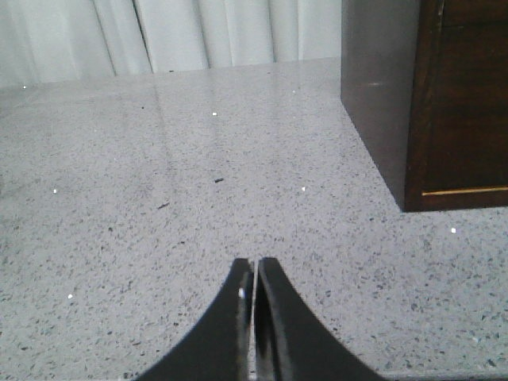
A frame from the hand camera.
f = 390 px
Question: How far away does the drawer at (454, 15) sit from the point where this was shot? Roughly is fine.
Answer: 21 cm.

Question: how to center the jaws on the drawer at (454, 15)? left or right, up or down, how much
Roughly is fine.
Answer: Right 11 cm and up 8 cm.

